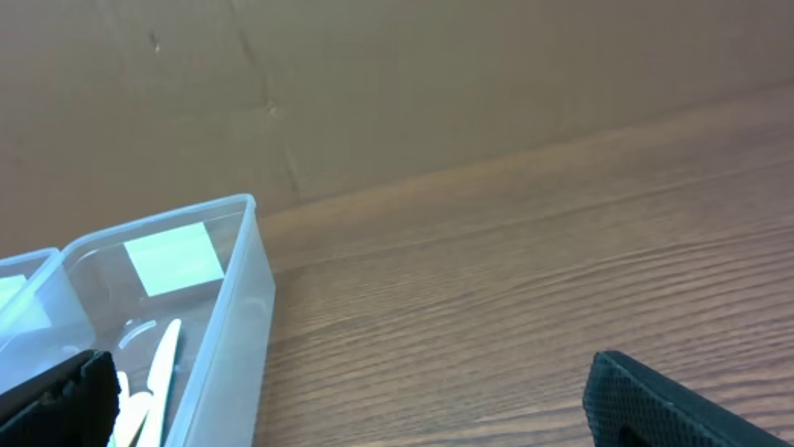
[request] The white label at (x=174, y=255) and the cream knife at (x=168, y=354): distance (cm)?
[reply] 9.3
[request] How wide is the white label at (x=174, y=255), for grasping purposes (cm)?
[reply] 8.0
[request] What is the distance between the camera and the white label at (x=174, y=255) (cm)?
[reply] 47.3
